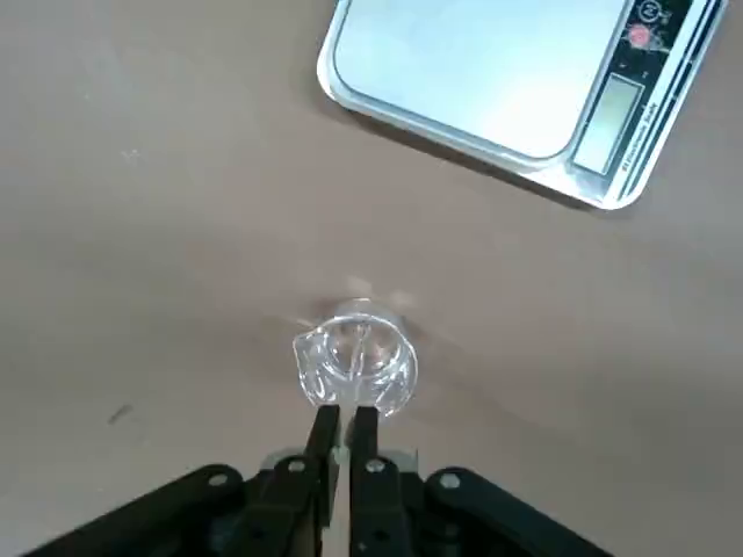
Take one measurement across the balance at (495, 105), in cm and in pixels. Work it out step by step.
True size ≈ 19.7 cm
Edge pixels: (340, 105), (682, 105)
Size in pixels = 682 - 340 = 342 px
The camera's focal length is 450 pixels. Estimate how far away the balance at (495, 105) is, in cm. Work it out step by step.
Depth = focal length × true size / size in pixels = 450 × 19.7 / 342 = 25.9 cm
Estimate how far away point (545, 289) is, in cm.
29.2
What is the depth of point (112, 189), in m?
0.287
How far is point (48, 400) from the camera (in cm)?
30.6
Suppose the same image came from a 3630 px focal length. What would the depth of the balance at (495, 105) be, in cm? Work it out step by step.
Depth = focal length × true size / size in pixels = 3630 × 19.7 / 342 = 209.1 cm
